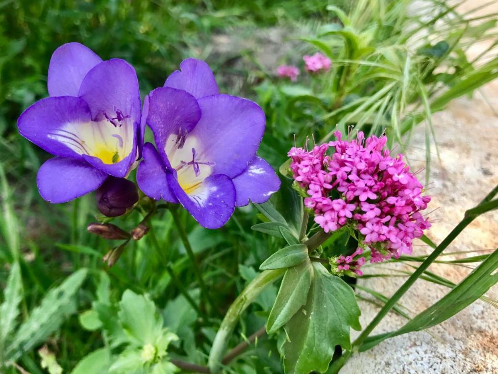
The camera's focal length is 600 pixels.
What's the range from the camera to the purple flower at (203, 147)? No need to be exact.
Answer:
Roughly 23 centimetres.
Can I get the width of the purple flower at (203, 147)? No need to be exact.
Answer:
It's about 6 centimetres across.
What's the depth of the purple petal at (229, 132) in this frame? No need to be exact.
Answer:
The purple petal at (229, 132) sits about 22 centimetres away.
